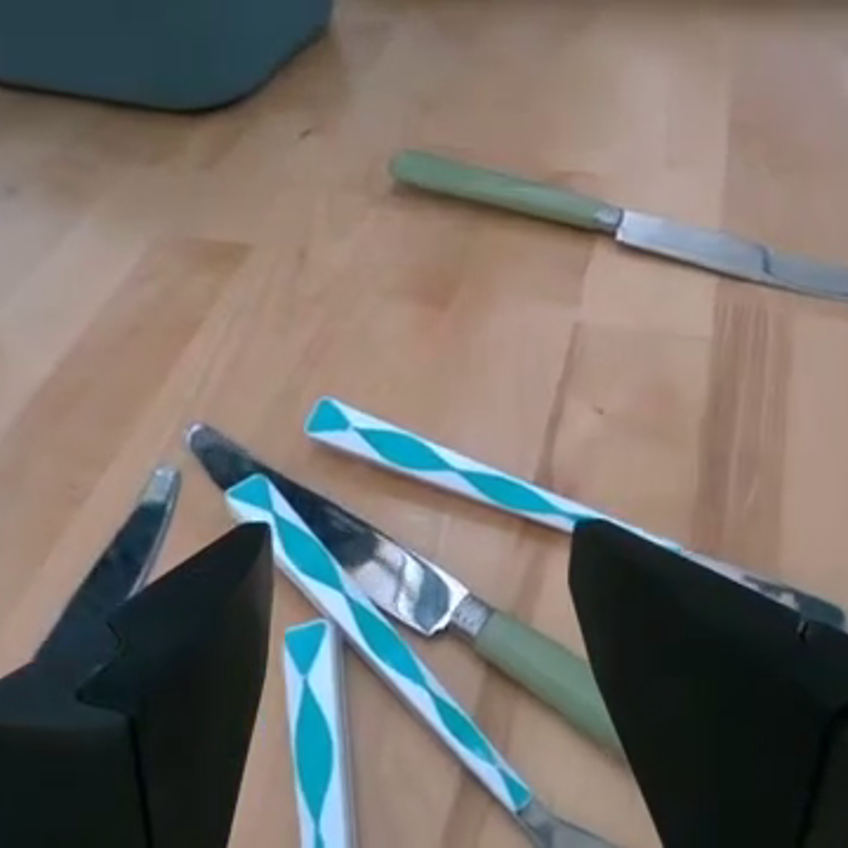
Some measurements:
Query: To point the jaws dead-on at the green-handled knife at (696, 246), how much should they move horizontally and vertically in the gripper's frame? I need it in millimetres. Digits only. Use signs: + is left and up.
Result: [-132, 21]
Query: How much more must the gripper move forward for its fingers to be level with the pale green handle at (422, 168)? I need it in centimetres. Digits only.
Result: 27.7
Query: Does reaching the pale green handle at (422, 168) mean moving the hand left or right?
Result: right
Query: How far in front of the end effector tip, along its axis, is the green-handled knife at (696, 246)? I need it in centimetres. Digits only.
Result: 22.2
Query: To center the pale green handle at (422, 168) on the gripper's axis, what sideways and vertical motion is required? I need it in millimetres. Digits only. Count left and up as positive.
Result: [-24, 50]
